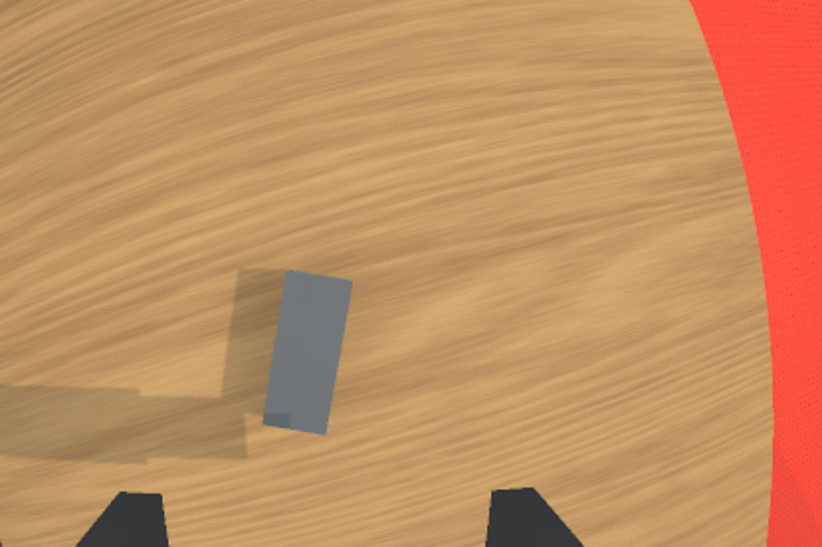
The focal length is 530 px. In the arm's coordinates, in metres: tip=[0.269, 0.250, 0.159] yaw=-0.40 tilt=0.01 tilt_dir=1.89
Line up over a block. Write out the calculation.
Block: at (306, 351)
Where the gripper would land: (327, 430)
Gap right in the picture ≈ -0.007 m
Gap up in the picture ≈ 0.034 m
Picture right, in the arm's axes = (cos(yaw), sin(yaw)) = (cos(-0.40), sin(-0.40)) = (0.921, -0.389)
Picture up, in the arm's axes = (-sin(yaw), cos(yaw)) = (0.389, 0.921)
Move = gap right * picture right + gap up * picture up = -0.007 * (0.921, -0.389) + 0.034 * (0.389, 0.921) = (0.007, 0.034) m
New position = tip + move = (0.269, 0.250) + (0.007, 0.034) = (0.276, 0.284) m
Distance to move = sqrt(0.007^2 + 0.034^2) = 0.035 m
Lined up to begin with (within 0.02 m)? 0.035 >= 0.02, so no
